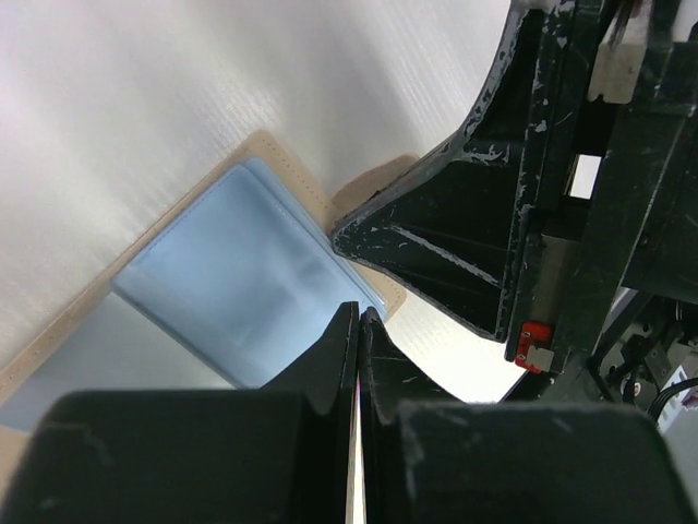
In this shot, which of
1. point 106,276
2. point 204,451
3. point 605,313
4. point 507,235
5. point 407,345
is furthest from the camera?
point 407,345

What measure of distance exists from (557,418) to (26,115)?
0.174m

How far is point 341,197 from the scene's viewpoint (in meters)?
0.190

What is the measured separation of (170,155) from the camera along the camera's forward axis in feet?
0.520

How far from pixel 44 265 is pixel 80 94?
6.0cm

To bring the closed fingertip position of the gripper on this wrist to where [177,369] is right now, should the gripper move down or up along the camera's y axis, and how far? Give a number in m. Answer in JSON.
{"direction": "down", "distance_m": 0.023}

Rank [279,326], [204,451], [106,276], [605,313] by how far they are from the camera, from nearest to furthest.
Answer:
[204,451], [605,313], [106,276], [279,326]

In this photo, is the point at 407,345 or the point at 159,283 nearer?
the point at 159,283

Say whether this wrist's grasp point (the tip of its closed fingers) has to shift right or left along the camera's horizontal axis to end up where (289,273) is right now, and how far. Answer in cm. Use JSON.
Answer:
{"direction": "left", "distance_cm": 2.8}

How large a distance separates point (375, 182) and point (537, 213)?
9.9 centimetres

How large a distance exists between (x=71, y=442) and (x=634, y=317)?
33.0 cm

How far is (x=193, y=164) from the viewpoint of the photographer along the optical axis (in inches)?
6.38

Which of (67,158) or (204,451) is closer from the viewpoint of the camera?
(204,451)

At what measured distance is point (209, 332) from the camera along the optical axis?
0.170m

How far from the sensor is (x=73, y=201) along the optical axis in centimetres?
14.8

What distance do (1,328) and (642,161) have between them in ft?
0.627

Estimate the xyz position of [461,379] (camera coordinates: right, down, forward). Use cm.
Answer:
(6.0, 6.5, 23.6)

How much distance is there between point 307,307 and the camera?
18.5cm

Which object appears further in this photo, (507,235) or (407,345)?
(407,345)

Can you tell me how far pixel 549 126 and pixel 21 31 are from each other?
0.161 m

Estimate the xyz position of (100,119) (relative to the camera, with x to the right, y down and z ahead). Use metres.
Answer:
(-0.089, -0.050, 0.147)

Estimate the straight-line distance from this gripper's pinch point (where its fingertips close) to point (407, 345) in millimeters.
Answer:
76

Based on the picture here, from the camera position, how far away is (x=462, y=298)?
151 mm

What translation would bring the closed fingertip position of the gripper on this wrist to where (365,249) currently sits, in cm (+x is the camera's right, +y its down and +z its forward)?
(0.4, -2.4, 2.3)

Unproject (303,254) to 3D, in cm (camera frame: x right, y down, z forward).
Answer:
(-2.2, -0.3, 18.2)

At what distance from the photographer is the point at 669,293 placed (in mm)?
106

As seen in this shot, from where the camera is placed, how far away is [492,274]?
0.132 m
